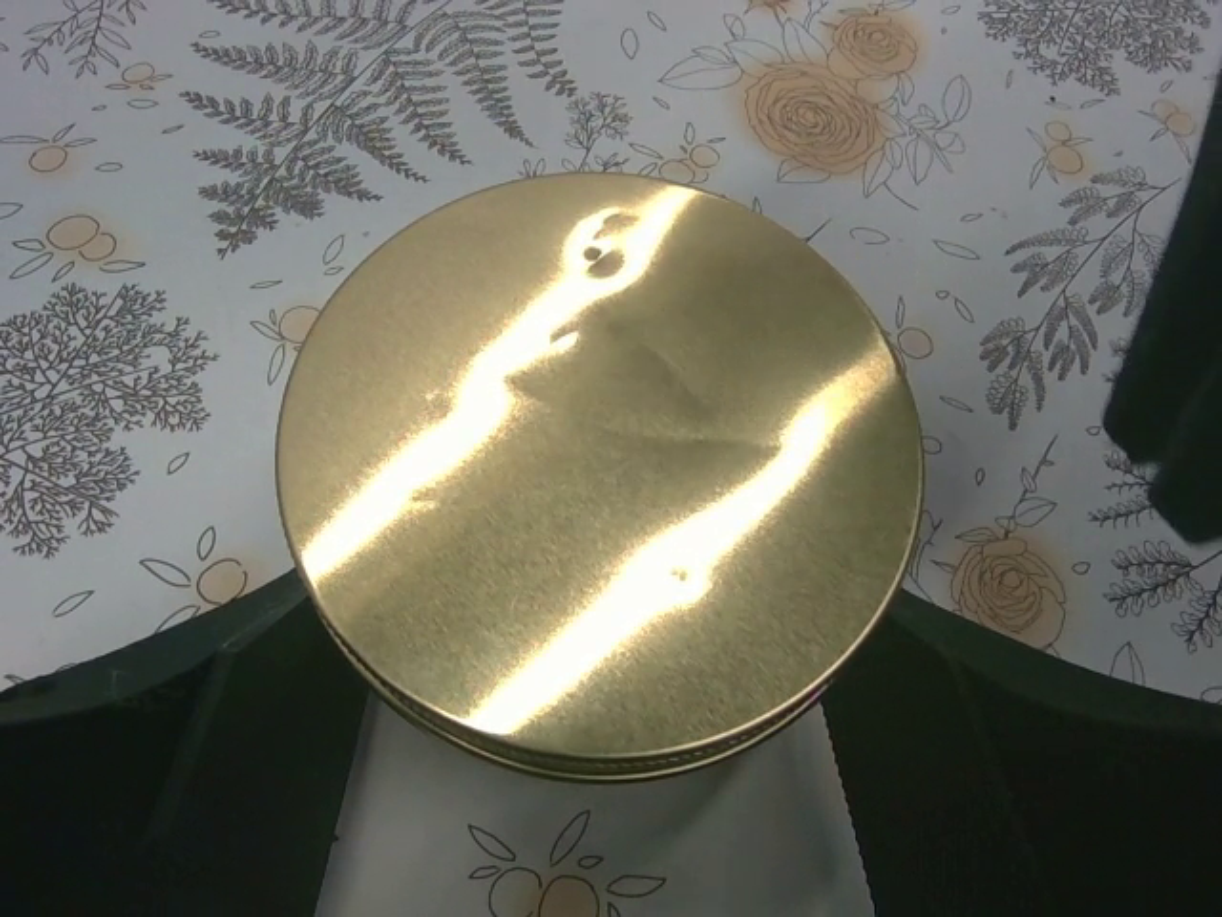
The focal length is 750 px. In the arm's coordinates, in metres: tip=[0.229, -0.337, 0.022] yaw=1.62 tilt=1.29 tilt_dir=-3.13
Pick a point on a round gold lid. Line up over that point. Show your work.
Round gold lid: at (600, 444)
Going straight down, the gripper lands at: (589, 556)
Offset right in the picture ≈ -0.007 m
Offset up in the picture ≈ -0.006 m, after correcting for the viewing angle (in raw pixels, the point is above the landing spot)
Picture right, in the arm's axes = (cos(yaw), sin(yaw)) = (cos(1.62), sin(1.62)) = (-0.049, 0.999)
Picture up, in the arm's axes = (-sin(yaw), cos(yaw)) = (-0.999, -0.049)
Move = offset right · picture right + offset up · picture up = -0.007 · (-0.049, 0.999) + (-0.006) · (-0.999, -0.049) = (0.006, -0.007) m
Goal = tip + move = (0.229, -0.337) + (0.006, -0.007) = (0.235, -0.344) m
Length of the move = √(0.006² + (-0.007)²) = 0.009 m
Already lined up (within 0.02 m)? 0.009 < 0.02, so yes
